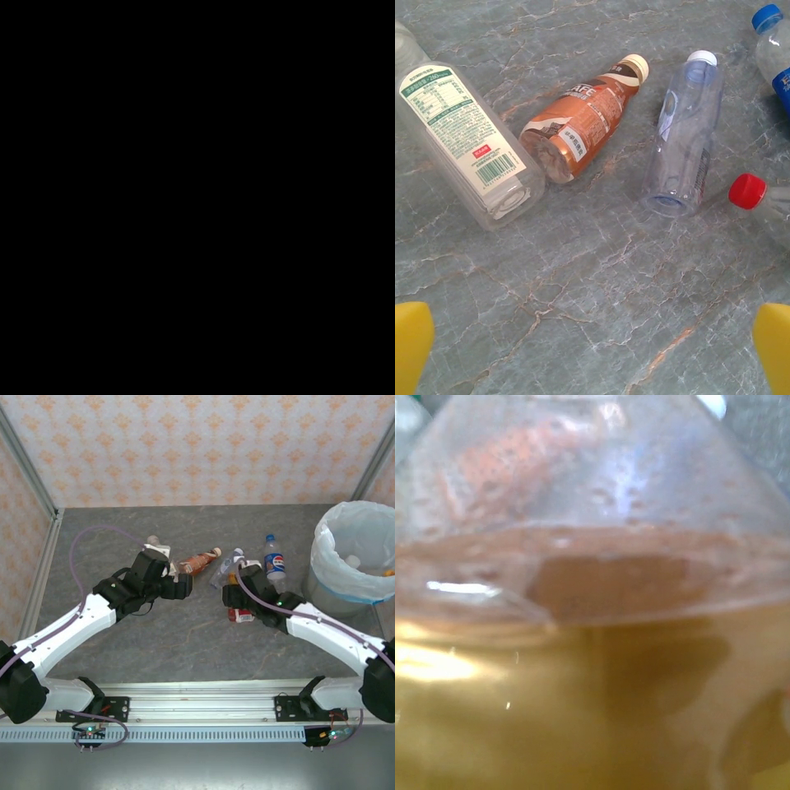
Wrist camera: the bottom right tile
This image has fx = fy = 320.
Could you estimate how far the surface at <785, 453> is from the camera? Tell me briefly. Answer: The surface at <785, 453> lies at roughly 24.7 cm from the camera.
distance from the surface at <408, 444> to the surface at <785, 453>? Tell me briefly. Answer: The surface at <785, 453> lies at a distance from the surface at <408, 444> of about 29.9 cm.
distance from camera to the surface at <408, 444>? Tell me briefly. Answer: In camera coordinates, the surface at <408, 444> has a depth of 25.6 cm.
